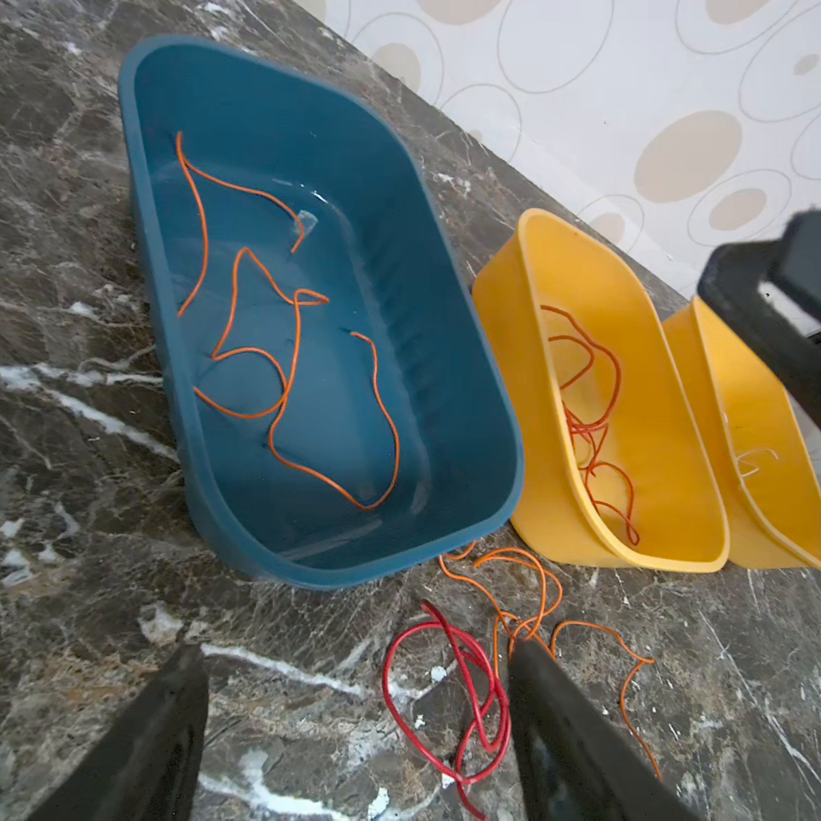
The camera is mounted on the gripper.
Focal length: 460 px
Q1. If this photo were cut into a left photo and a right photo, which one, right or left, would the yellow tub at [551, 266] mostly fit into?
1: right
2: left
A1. 1

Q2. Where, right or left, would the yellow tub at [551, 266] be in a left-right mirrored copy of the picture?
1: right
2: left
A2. 2

